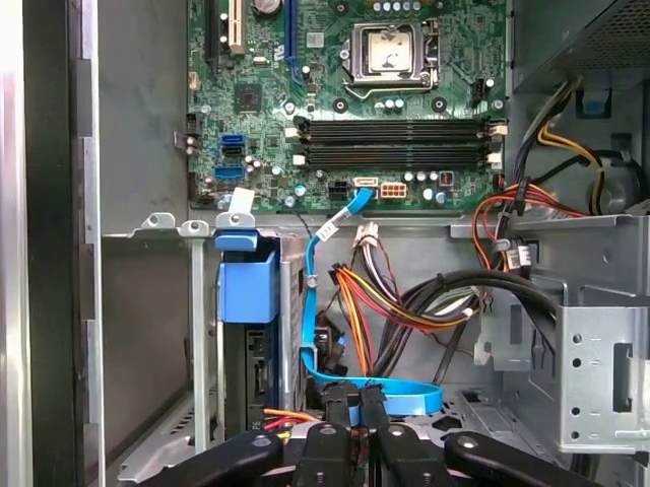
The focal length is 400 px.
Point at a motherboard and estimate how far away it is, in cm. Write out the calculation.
Position in the image: (321, 100)
Endpoints: (188, 106), (505, 106)
Size in the image = 505 − 188 = 317 px
Actual size ≈ 24.5 cm
Distance from the camera = focal length × actual size ÷ size in the image = 400 × 24.5 ÷ 317 = 30.9 cm
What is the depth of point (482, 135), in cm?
29.7
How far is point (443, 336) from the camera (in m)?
0.324
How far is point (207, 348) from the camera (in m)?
0.183
